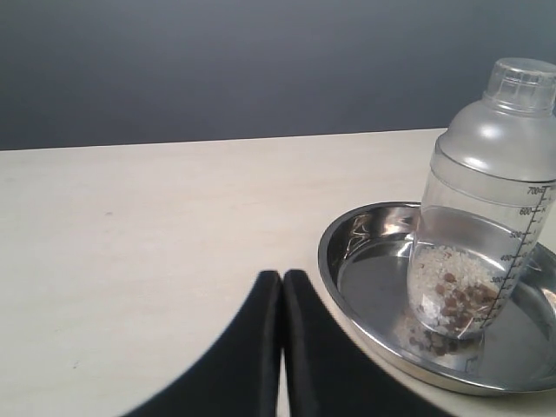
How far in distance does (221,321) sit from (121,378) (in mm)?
88

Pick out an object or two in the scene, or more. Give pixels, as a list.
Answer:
- steel dish [364, 287]
- shaker bottle [486, 200]

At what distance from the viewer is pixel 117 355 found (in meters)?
0.333

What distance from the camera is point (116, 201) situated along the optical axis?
0.535 m

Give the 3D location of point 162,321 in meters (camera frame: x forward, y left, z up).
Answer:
(0.365, 0.097, -0.113)

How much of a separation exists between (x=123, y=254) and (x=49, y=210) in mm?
136

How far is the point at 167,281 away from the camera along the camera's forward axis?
0.409 meters

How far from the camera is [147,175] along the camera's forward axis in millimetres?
602

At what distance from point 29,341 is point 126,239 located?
146 millimetres

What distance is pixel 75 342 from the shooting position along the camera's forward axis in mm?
342

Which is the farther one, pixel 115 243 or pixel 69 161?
pixel 69 161

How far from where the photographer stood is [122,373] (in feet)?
1.050

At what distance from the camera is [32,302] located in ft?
1.241

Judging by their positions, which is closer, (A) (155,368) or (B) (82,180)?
(A) (155,368)

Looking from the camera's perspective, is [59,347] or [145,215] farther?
[145,215]

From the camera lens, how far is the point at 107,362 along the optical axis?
327 millimetres

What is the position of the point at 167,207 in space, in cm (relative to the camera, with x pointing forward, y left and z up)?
(52.7, 13.5, -2.2)

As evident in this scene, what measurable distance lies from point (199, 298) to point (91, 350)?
0.313ft
